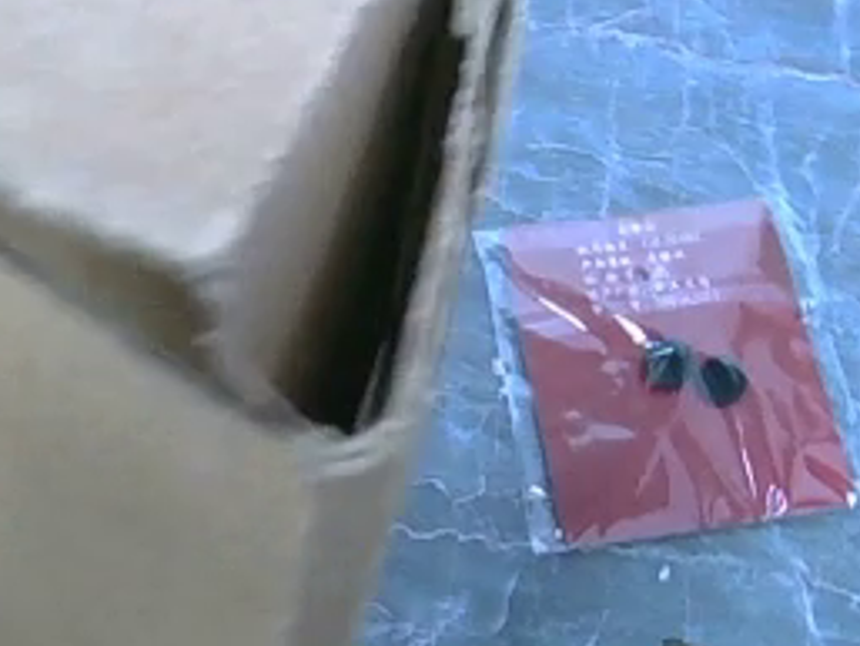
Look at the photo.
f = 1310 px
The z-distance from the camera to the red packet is 10.4 inches.
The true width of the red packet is 2.3 inches.
